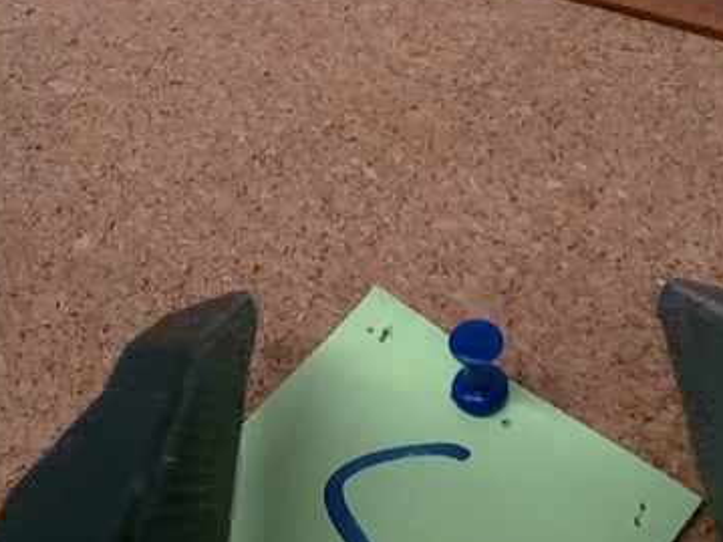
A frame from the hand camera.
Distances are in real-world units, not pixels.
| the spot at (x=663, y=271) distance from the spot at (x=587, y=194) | 1.8 centimeters |
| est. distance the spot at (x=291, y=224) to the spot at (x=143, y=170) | 3.3 centimeters |
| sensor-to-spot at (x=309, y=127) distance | 14.5 centimeters |
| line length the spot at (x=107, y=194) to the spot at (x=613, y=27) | 10.1 centimeters |
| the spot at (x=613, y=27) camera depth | 15.1 centimeters |
